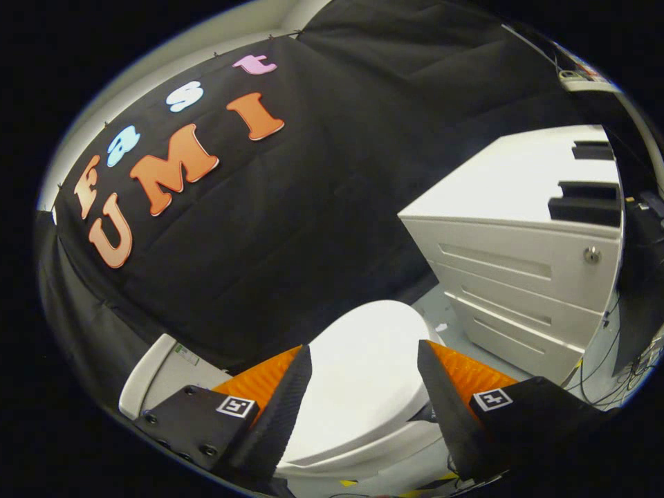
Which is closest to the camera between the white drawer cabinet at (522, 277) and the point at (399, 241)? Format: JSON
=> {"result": "white drawer cabinet at (522, 277)"}
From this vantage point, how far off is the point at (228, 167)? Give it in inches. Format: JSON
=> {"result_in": 31.8}
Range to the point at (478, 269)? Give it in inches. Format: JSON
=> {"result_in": 12.6}
